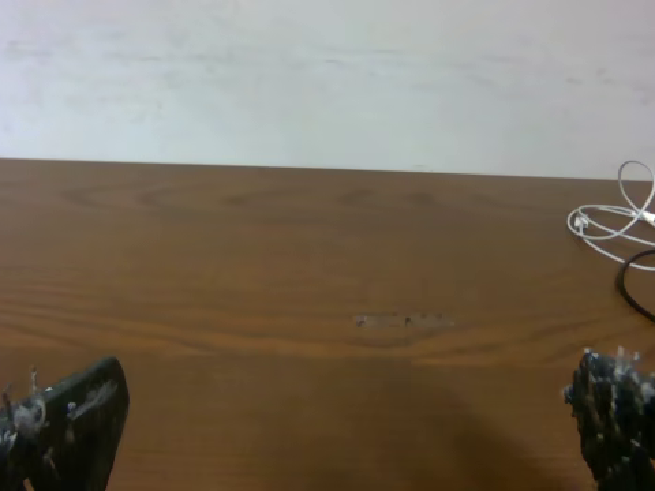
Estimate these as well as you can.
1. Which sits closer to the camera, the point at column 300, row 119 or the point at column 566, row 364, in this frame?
point at column 566, row 364
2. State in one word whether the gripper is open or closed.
Open
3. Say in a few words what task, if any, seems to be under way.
No clear task; gripper facing a mostly bare table
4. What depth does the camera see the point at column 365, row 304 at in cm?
37.4
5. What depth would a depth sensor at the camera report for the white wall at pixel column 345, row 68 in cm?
54.5
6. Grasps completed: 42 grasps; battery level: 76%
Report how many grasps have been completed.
42 grasps
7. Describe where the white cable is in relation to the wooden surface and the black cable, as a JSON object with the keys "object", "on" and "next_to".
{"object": "white cable", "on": "wooden surface", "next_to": "black cable"}
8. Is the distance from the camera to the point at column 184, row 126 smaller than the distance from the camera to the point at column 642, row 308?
no
